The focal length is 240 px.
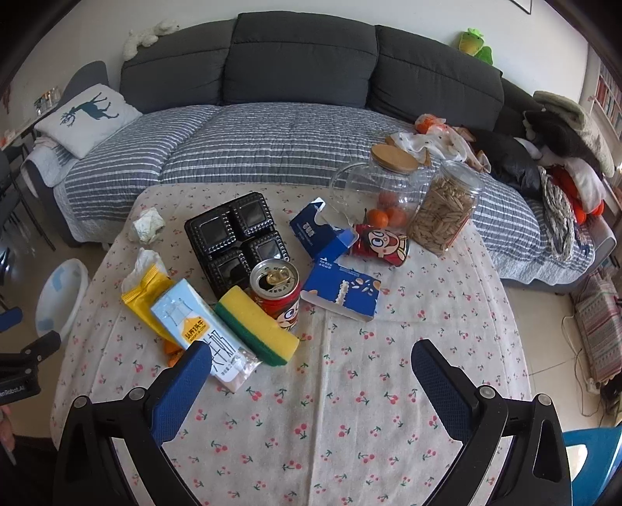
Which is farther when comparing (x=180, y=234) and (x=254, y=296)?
(x=180, y=234)

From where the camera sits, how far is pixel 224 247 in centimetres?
27.7

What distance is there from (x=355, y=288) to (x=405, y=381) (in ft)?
0.441

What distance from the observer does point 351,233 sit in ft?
1.079

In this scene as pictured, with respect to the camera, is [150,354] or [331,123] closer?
[150,354]

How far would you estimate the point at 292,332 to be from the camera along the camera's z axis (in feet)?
0.941

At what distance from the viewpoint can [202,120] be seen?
64.2cm

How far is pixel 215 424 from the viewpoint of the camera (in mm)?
209

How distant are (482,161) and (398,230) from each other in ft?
1.634

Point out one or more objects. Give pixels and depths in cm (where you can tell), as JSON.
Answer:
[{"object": "striped cover", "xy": [272, 135], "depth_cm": 49.5}, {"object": "blue stool", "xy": [591, 459]}, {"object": "pale blue carton", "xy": [198, 331], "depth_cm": 20.8}]

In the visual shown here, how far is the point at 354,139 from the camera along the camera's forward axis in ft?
1.646

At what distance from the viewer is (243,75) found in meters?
0.648

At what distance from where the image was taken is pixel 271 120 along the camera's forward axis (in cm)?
59.3

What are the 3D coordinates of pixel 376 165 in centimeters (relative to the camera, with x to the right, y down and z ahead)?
(10.1, -17.2, 34.3)

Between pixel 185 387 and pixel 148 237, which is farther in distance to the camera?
pixel 148 237

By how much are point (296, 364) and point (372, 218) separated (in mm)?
261

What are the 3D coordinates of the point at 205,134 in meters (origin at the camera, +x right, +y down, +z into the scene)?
(-0.286, -0.369, 0.511)

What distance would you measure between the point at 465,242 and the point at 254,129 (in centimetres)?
57.2
